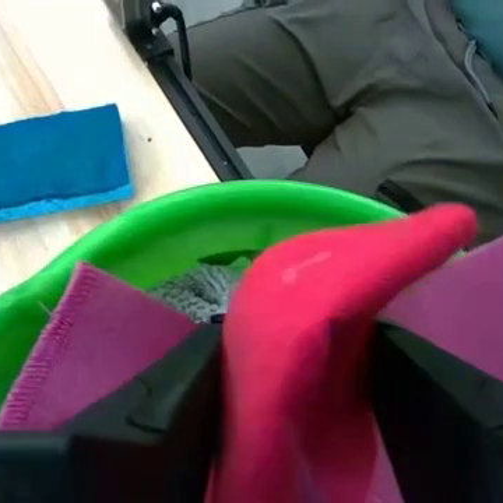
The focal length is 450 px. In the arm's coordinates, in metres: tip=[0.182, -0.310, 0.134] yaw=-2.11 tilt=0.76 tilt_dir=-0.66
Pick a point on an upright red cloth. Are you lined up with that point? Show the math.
Upright red cloth: at (316, 322)
Spot straight below the gripper: (298, 334)
Error right in the image ~ -0.003 m
Error up in the image ~ -0.005 m (as if seen from straight overhead; perspective puts the point's pixel above the landing spot)
Image right, in the arm's axes = (cos(yaw), sin(yaw)) = (cos(-2.11), sin(-2.11)) = (-0.513, -0.858)
Image up, in the arm's axes = (-sin(yaw), cos(yaw)) = (0.858, -0.513)
Move = error right * image right + error up * image up = -0.003 * (-0.513, -0.858) + (-0.005) * (0.858, -0.513) = (-0.003, 0.005) m
Goal = tip + move = (0.182, -0.310) + (-0.003, 0.005) = (0.179, -0.305) m
Length of the move = sqrt((-0.003)**2 + 0.005**2) = 0.006 m
Lined up (within 0.02 m)? 0.006 < 0.02, so yes
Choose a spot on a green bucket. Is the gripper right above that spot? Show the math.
Green bucket: at (267, 210)
Spot straight below the gripper: (298, 334)
Error right in the image ~ -0.005 m
Error up in the image ~ 0.042 m
Image right, in the arm's axes = (cos(yaw), sin(yaw)) = (cos(-2.11), sin(-2.11)) = (-0.513, -0.858)
Image up, in the arm's axes = (-sin(yaw), cos(yaw)) = (0.858, -0.513)
Move = error right * image right + error up * image up = -0.005 * (-0.513, -0.858) + 0.042 * (0.858, -0.513) = (0.039, -0.017) m
Goal = tip + move = (0.182, -0.310) + (0.039, -0.017) = (0.221, -0.327) m
Length of the move = sqrt(0.039**2 + (-0.017)**2) = 0.043 m
Lined up (within 0.02 m)? 0.043 >= 0.02, so no
